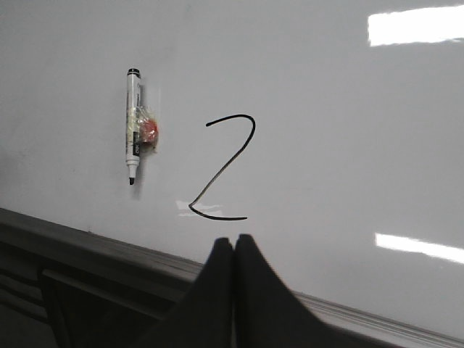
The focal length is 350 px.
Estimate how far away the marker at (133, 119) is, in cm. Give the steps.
True size ~ 13.5 cm
Edges: (133, 68), (133, 183)
Apparent size = 183 - 68 = 115 px
Distance = focal length * true size / apparent size = 350 * 13.5 / 115 = 41.1 cm
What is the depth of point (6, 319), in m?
0.703
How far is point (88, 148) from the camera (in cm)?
45.9
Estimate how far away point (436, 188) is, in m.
0.278
